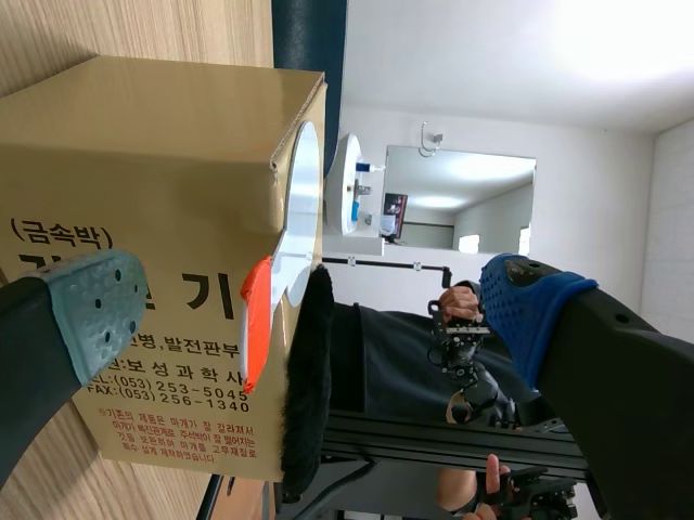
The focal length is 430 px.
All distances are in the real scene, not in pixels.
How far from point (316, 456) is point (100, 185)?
148 millimetres

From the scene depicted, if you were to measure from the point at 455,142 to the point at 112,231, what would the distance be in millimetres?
2728

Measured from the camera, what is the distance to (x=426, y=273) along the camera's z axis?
256.6 centimetres

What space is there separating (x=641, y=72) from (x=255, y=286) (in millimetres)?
2416

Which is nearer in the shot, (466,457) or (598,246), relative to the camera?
(466,457)

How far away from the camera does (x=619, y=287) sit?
2.594m

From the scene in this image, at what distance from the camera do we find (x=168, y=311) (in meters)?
0.151

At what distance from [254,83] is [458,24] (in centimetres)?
186.2

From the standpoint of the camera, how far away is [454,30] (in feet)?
5.868

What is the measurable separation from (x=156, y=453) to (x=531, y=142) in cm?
281.9

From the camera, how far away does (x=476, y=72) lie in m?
2.100

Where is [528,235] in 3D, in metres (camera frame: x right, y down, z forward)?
(1.095, -0.138, 2.646)

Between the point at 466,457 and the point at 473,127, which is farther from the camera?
the point at 473,127

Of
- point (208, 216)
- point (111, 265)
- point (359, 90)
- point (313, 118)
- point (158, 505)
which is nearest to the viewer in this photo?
point (111, 265)

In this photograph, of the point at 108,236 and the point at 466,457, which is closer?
the point at 108,236

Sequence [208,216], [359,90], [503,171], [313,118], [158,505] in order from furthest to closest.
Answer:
[503,171]
[359,90]
[158,505]
[313,118]
[208,216]

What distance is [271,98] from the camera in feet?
0.513

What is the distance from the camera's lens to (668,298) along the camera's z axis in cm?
235.1

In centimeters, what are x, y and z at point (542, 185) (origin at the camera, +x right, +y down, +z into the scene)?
(117.7, -44.8, 262.7)

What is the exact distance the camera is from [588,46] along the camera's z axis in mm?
1774

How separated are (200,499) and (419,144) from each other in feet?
8.341

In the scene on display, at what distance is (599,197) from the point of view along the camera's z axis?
102.29 inches

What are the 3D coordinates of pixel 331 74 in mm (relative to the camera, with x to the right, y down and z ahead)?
(-30, -248, 570)
